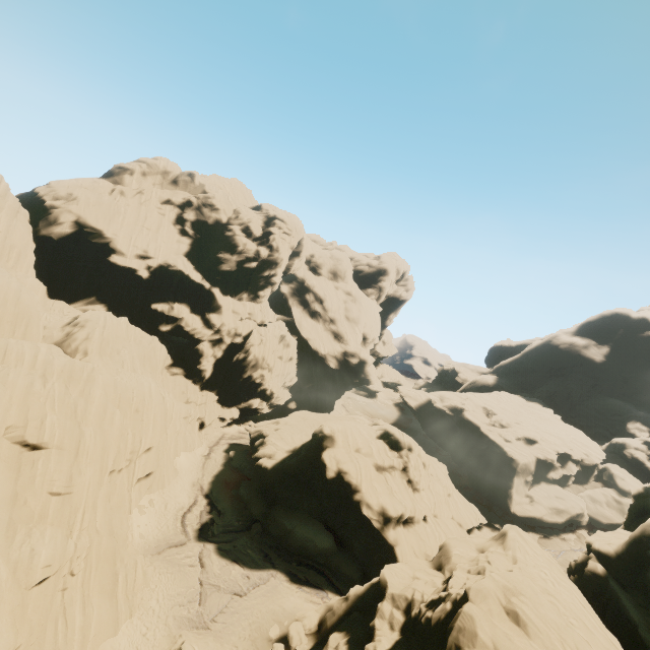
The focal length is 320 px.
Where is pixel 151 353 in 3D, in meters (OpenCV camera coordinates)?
(-23.14, 3.87, 43.44)

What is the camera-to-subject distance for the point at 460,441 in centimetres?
6203

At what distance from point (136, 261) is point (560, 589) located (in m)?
56.1

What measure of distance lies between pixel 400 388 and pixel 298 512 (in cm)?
5054

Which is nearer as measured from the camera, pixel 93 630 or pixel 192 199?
pixel 93 630

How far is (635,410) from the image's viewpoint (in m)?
68.6

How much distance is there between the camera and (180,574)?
2473 centimetres

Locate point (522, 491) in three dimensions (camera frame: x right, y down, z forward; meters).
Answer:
(30.66, 25.77, 50.44)

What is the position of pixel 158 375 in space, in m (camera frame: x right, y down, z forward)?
(-22.02, 6.67, 43.09)

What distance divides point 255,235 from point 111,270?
22.2 m

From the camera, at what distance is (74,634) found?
56.4ft

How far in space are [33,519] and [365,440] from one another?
26.2 metres

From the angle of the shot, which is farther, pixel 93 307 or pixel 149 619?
pixel 93 307

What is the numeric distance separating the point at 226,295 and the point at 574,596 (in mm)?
50875

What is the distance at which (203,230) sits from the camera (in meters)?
56.5

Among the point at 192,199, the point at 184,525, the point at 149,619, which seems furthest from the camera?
the point at 192,199

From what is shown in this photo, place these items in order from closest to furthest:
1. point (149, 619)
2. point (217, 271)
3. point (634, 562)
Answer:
point (149, 619)
point (634, 562)
point (217, 271)

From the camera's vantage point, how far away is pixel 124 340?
4100cm

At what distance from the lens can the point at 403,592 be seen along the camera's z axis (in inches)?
770

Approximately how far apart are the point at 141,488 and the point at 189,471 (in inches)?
300

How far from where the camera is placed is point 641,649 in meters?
19.7

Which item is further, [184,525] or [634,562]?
[184,525]

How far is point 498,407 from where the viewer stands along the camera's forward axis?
216 feet
